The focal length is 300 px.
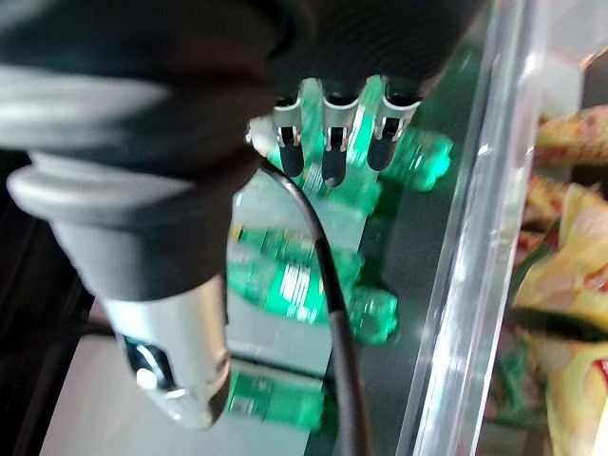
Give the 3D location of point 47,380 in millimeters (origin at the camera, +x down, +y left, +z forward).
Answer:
(196, 344, 424)

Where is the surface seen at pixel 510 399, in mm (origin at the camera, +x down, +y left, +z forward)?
(192, -270, 366)

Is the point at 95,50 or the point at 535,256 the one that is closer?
the point at 95,50

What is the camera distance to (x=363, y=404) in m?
0.07

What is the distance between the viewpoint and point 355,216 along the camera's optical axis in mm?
522

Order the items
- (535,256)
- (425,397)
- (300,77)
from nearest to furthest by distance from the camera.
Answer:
(300,77) < (425,397) < (535,256)

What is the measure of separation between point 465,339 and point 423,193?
183mm

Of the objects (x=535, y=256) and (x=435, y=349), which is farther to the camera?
(x=535, y=256)

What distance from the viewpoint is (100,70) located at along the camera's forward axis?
0.04 meters

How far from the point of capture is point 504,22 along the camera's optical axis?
0.30 m

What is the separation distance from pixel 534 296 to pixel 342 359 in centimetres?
41.2

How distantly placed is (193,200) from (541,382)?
18.43 inches

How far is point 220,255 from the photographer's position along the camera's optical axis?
66 mm

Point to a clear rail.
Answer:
[475,246]

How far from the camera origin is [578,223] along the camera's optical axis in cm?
33.9

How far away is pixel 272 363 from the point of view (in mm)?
495

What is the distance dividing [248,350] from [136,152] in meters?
0.49

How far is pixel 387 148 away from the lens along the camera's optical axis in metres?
0.16
